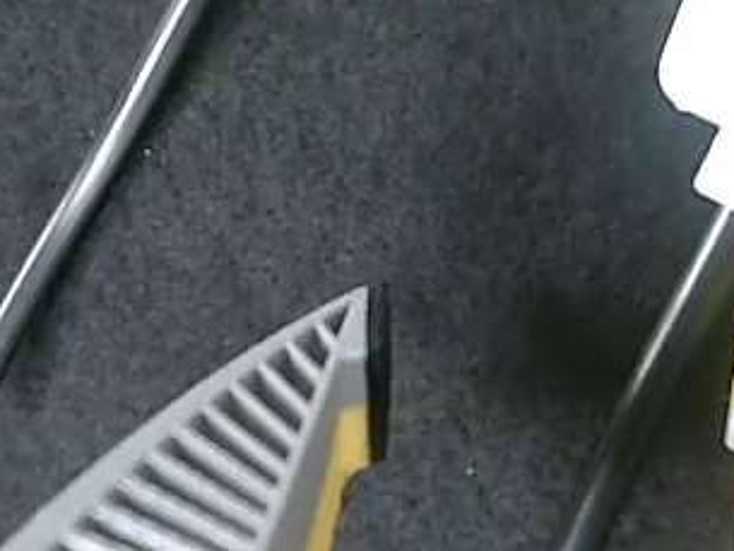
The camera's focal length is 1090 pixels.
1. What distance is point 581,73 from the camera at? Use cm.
approximately 12.8 centimeters
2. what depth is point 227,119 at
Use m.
approximately 0.148 meters
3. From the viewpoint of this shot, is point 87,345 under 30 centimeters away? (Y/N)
Y
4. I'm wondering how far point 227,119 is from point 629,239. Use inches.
approximately 2.2 inches
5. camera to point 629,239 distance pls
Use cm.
approximately 12.8 centimeters
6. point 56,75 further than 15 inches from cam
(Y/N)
N
